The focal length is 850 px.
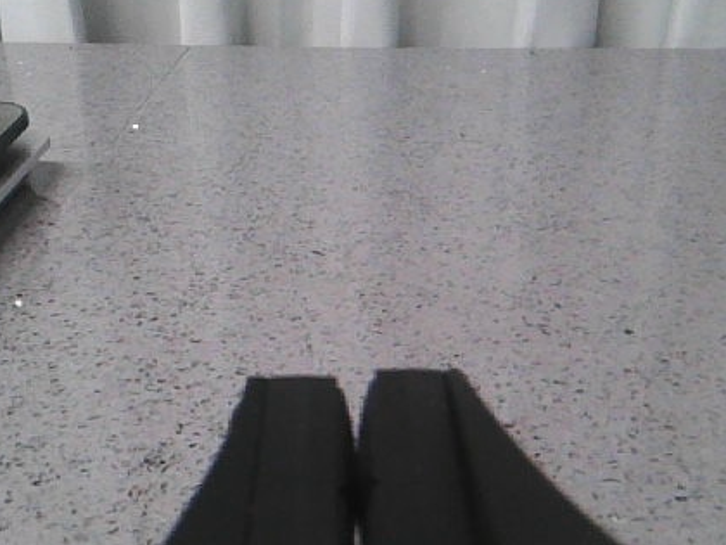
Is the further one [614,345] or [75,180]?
[75,180]

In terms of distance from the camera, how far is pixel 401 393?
103 mm

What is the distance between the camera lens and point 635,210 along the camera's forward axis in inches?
16.05

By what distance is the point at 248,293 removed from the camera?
1.092 feet

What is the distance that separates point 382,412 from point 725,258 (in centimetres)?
30.7

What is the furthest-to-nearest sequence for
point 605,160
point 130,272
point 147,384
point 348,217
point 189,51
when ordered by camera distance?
1. point 189,51
2. point 605,160
3. point 348,217
4. point 130,272
5. point 147,384

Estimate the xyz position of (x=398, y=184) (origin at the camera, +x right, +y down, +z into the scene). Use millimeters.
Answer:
(18, -45, 430)

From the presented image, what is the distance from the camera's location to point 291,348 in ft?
0.986

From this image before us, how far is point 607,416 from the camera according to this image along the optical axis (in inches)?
10.76

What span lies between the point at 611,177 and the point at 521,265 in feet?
0.374

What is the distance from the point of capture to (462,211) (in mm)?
402

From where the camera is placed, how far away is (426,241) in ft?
1.229

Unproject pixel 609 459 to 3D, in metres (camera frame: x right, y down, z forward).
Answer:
(0.071, 0.054, 0.256)

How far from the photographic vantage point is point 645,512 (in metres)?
0.239

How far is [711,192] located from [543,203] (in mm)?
86

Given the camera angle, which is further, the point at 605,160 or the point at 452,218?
the point at 605,160

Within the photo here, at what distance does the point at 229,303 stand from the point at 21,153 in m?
0.147

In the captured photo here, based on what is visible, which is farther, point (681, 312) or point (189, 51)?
point (189, 51)

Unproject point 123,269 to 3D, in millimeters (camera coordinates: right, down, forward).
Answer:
(-98, -1, 347)

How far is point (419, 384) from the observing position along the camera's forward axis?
0.104m

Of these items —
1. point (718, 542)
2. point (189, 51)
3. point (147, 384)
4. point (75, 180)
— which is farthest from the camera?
point (189, 51)

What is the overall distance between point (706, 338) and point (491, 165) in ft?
0.558
